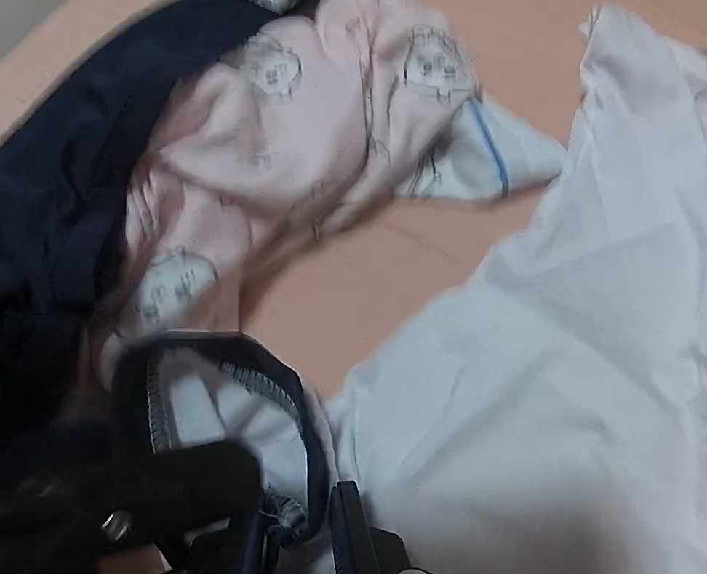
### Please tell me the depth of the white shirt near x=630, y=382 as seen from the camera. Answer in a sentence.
The white shirt near x=630, y=382 is at a depth of 12.9 cm.

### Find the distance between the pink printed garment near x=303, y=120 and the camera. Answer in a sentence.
Looking through the camera, the pink printed garment near x=303, y=120 is about 18.9 cm away.

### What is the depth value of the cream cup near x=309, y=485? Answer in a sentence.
I can't answer that: there isn't a cream cup in the photo.

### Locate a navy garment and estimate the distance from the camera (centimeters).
x=27, y=222, 14.4 cm

